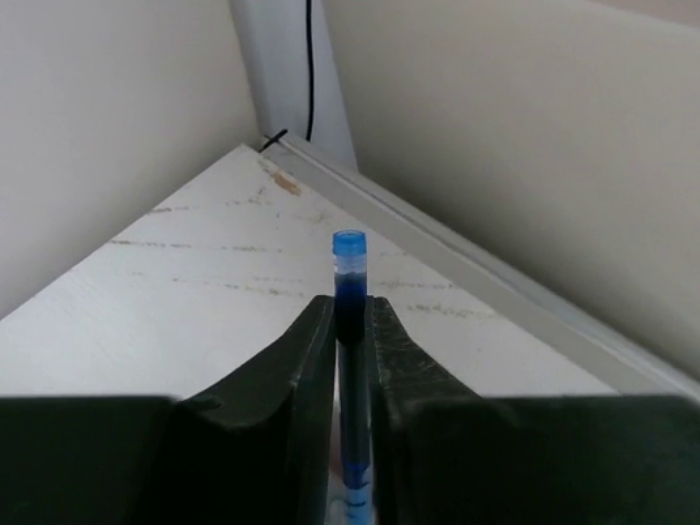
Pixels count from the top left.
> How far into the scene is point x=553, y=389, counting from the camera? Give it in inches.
12 inches.
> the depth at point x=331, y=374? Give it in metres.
0.13 metres.
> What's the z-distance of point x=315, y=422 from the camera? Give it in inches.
4 inches.
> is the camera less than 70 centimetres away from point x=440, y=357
Yes.
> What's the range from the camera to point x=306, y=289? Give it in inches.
14 inches.
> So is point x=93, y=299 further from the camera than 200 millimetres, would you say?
Yes.
